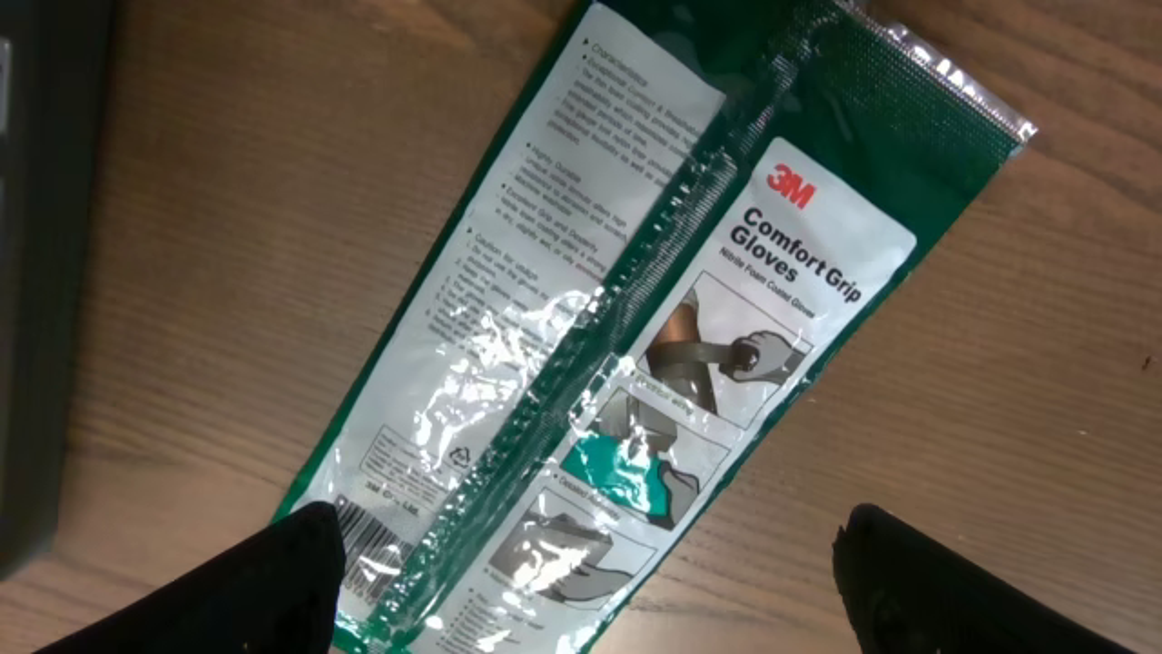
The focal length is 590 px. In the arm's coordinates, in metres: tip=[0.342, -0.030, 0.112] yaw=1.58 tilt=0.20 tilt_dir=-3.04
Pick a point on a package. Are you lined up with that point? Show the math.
Package: at (748, 148)
Spot straight below the gripper: (589, 350)
Error right in the picture ≈ 0.048 m
Error up in the picture ≈ 0.065 m
Picture right, in the arm's axes = (cos(yaw), sin(yaw)) = (cos(1.58), sin(1.58)) = (-0.009, 1.000)
Picture up, in the arm's axes = (-sin(yaw), cos(yaw)) = (-1.000, -0.009)
Move = error right * picture right + error up * picture up = 0.048 * (-0.009, 1.000) + 0.065 * (-1.000, -0.009) = (-0.065, 0.047) m
New position = tip + move = (0.342, -0.030) + (-0.065, 0.047) = (0.277, 0.017) m
Length of the move = sqrt((-0.065)^2 + 0.047^2) = 0.080 m
Lined up (within 0.02 m)? 0.080 >= 0.02, so no
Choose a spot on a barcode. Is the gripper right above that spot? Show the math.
Barcode: at (376, 551)
Spot straight below the gripper: (589, 350)
Error right in the picture ≈ -0.081 m
Error up in the picture ≈ -0.083 m
Picture right, in the arm's axes = (cos(yaw), sin(yaw)) = (cos(1.58), sin(1.58)) = (-0.009, 1.000)
Picture up, in the arm's axes = (-sin(yaw), cos(yaw)) = (-1.000, -0.009)
Move = error right * picture right + error up * picture up = -0.081 * (-0.009, 1.000) + (-0.083) * (-1.000, -0.009) = (0.084, -0.080) m
New position = tip + move = (0.342, -0.030) + (0.084, -0.080) = (0.426, -0.110) m
Length of the move = sqrt(0.084^2 + (-0.080)^2) = 0.116 m
Lined up (within 0.02 m)? 0.116 >= 0.02, so no
